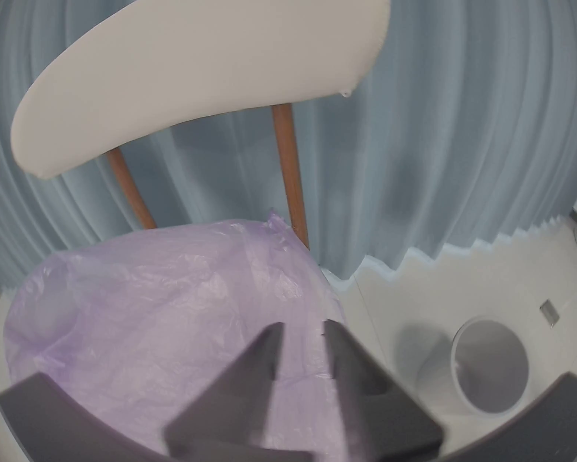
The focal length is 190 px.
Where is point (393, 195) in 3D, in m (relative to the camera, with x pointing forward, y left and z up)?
(0.519, -0.317, 0.107)

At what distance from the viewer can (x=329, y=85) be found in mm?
134

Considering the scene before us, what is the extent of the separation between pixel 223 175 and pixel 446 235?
77.4cm

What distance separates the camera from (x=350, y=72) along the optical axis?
11.6 cm

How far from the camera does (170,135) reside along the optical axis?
1.066ft

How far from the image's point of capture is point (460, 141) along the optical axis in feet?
1.332

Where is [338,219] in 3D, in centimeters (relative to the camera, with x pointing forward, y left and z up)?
(53.0, -14.2, 3.2)

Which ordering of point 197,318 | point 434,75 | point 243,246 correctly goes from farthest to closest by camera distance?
point 434,75
point 243,246
point 197,318

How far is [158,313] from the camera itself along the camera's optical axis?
15.1 centimetres

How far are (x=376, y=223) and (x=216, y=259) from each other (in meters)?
0.575

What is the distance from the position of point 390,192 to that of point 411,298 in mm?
396

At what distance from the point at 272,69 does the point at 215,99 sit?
0.266 feet

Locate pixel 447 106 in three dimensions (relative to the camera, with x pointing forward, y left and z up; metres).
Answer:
(0.291, -0.355, 0.279)

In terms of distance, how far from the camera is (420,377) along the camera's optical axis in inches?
15.09

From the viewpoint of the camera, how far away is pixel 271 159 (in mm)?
430

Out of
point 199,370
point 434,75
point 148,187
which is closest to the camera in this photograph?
point 199,370

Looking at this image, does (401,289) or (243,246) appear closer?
(243,246)

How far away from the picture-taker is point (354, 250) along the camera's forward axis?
553 millimetres

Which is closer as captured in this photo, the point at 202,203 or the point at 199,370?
the point at 199,370

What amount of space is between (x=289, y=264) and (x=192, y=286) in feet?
0.320

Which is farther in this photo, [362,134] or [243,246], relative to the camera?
[362,134]

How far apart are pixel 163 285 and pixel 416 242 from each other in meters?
0.839

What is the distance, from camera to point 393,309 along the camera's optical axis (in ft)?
1.899
